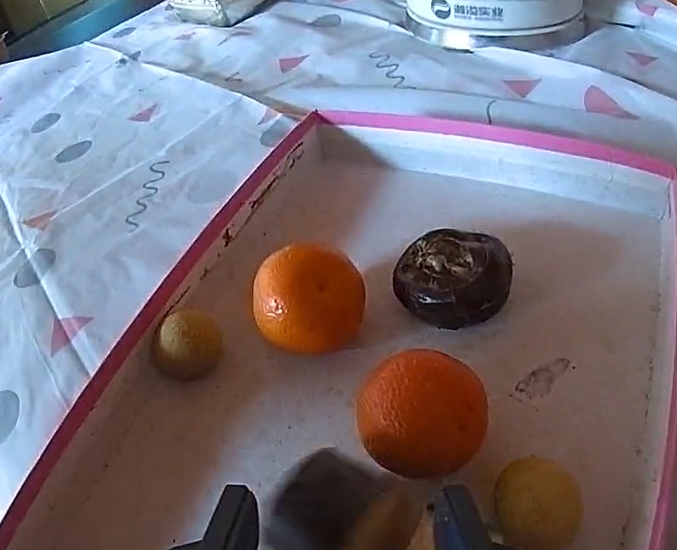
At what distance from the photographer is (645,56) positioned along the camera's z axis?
0.350 m

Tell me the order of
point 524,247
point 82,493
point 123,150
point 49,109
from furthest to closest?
1. point 49,109
2. point 123,150
3. point 524,247
4. point 82,493

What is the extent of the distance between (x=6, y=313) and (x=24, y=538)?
0.511ft

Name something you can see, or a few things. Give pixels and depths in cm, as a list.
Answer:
- pink-rimmed tray (676, 301): 16.5 cm
- dark fruit (453, 276): 19.3 cm

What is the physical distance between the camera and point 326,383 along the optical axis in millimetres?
198

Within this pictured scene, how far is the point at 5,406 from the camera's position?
22.3cm

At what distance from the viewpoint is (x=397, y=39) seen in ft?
1.338

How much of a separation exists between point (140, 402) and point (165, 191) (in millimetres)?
155

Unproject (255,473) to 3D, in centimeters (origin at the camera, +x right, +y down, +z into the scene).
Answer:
(-2.9, 6.7, 17.8)

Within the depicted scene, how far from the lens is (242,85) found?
404 mm

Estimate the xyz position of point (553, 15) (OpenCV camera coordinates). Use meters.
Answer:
(0.158, -0.200, 0.362)

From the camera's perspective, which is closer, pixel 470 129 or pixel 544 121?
pixel 470 129

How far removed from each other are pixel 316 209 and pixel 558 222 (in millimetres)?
115

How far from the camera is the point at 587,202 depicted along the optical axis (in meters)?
0.242

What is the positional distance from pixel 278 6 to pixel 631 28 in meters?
0.343

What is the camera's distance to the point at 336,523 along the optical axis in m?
0.128

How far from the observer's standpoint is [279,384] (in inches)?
7.94

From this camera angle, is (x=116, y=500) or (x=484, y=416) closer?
(x=484, y=416)
